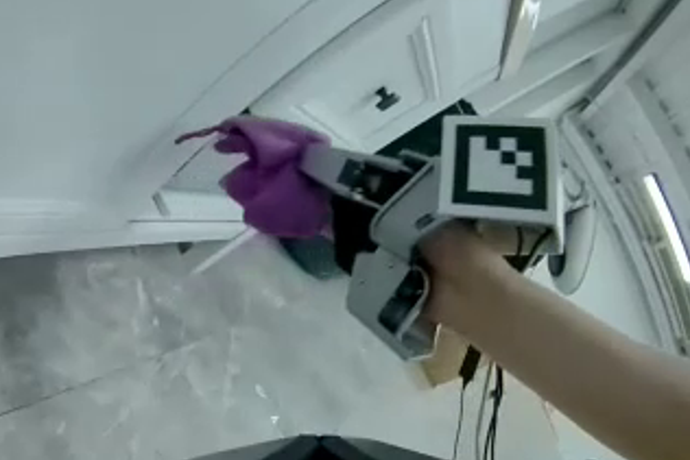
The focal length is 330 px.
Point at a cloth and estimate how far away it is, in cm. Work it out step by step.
Pixel: (278, 199)
Opposite edges: (254, 118), (254, 227)
Apparent size = 227 - 118 = 109 px
Real size ≈ 9.4 cm
Distance = focal length · real size / apparent size = 330 · 9.4 / 109 = 28.5 cm
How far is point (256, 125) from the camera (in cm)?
26.3
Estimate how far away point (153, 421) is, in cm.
50.2
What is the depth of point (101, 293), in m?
0.529
